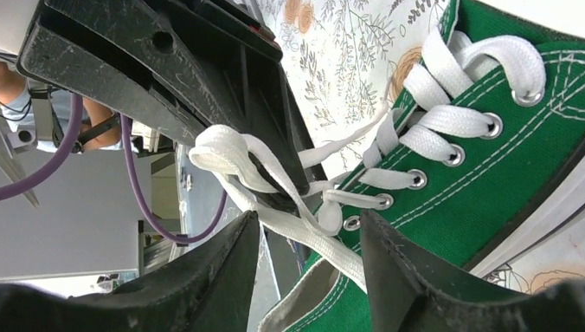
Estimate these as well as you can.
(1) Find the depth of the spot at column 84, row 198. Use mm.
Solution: Around 2271mm.
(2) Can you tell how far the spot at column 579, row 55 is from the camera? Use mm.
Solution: The depth is 110mm.
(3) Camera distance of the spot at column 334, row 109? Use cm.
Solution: Roughly 31cm from the viewpoint.
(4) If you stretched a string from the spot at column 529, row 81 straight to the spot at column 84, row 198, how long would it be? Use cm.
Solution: About 253cm apart.
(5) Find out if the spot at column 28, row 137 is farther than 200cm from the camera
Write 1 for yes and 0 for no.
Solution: 0
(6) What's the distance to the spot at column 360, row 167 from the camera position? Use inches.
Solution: Close to 6in.
